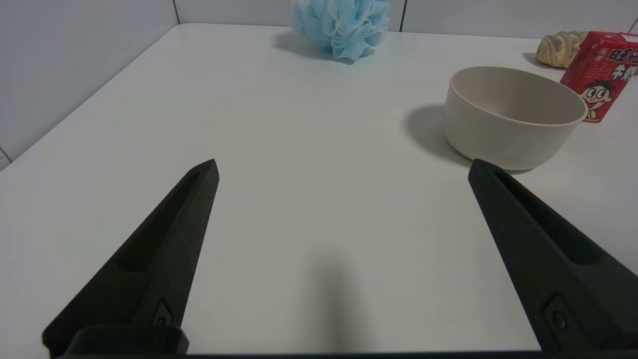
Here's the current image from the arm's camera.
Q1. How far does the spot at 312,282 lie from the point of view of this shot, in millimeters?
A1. It's roughly 201 millimeters from the lens.

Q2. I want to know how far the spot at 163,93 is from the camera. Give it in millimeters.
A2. The camera is 386 millimeters from the spot at 163,93.

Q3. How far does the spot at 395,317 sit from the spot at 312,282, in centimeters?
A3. I'd say 5.2 centimeters.

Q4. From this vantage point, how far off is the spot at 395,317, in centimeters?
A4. It's roughly 18.5 centimeters from the lens.

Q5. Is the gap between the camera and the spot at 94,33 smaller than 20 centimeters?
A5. nope

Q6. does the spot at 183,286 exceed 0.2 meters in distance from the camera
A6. nope

